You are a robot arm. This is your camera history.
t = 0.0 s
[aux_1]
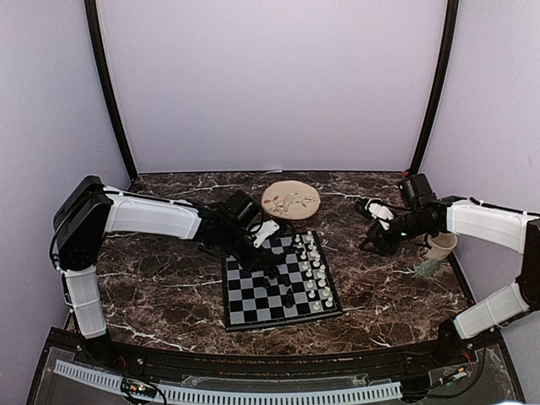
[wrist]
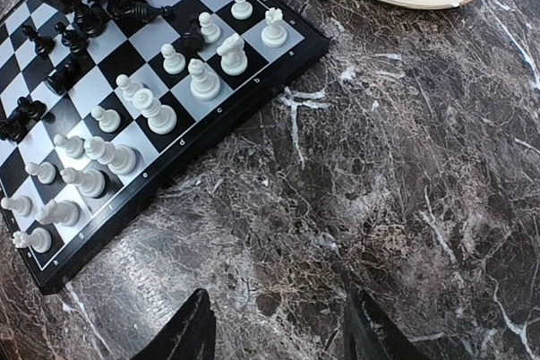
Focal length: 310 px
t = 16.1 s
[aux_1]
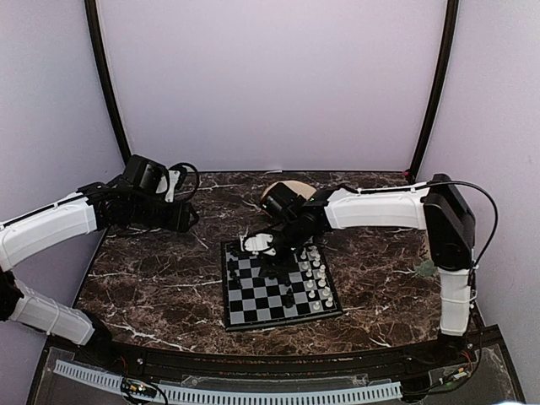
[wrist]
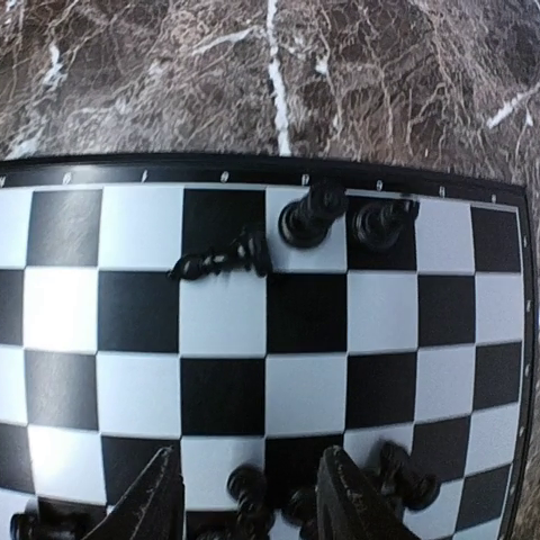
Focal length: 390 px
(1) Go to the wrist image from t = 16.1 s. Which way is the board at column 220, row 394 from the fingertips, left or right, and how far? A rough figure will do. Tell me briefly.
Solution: Around 1 cm left.
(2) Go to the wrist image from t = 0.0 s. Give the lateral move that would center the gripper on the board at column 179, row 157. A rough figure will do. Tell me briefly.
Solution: 6 cm left, approximately.
